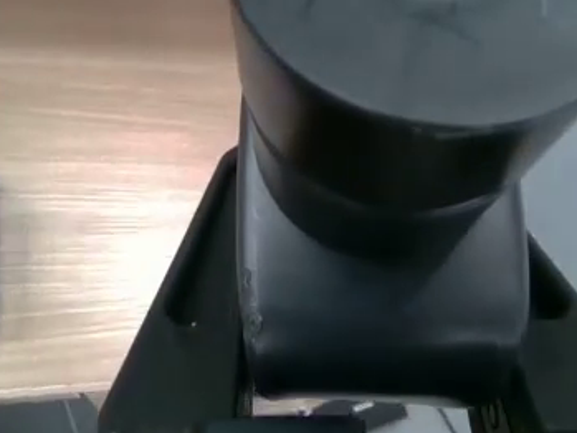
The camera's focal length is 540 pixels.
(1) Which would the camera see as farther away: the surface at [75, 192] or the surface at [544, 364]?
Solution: The surface at [75, 192].
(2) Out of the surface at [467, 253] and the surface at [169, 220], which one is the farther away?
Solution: The surface at [169, 220].
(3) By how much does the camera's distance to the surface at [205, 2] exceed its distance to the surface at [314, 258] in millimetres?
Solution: 445 mm.
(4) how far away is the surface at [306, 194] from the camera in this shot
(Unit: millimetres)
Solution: 62 mm.
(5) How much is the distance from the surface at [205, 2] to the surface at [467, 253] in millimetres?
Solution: 506 mm.
